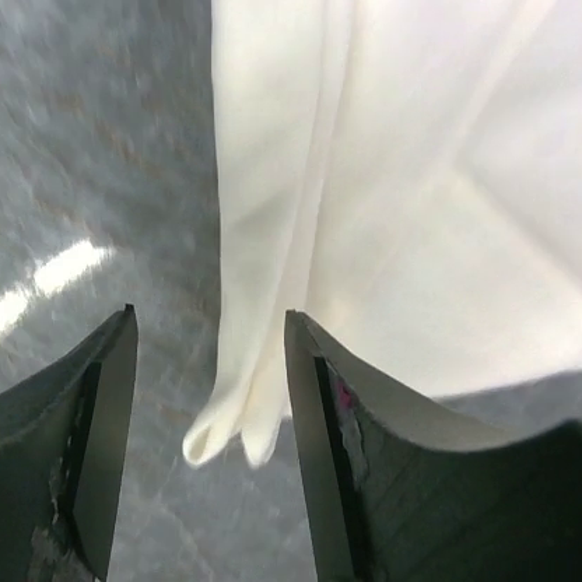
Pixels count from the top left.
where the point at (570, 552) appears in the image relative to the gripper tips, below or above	Below.
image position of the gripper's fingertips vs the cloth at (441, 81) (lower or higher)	Lower.
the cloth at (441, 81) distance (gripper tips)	0.124 m.
